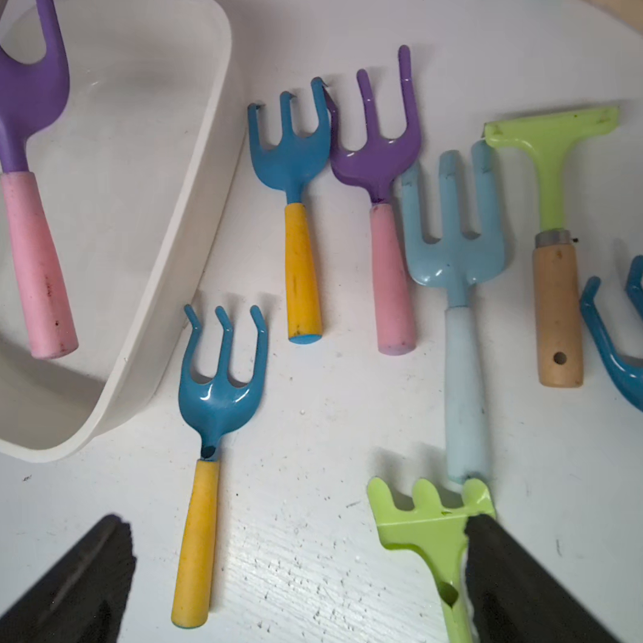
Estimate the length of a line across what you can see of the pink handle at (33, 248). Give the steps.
Actual span ~ 9.3 cm
Edges: (17, 172), (56, 357)
Apparent span = sqrt((56 - 17)**2 + (357 - 172)**2) = 189 px
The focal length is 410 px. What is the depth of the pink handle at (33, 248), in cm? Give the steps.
Depth = focal length * actual span / apparent span = 410 * 9.3 / 189 = 20.2 cm
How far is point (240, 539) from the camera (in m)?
0.300
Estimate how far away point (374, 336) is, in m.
0.300
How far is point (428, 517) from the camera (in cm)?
25.4
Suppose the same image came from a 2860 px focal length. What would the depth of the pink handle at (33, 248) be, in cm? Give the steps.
Depth = focal length * actual span / apparent span = 2860 * 9.3 / 189 = 140.7 cm
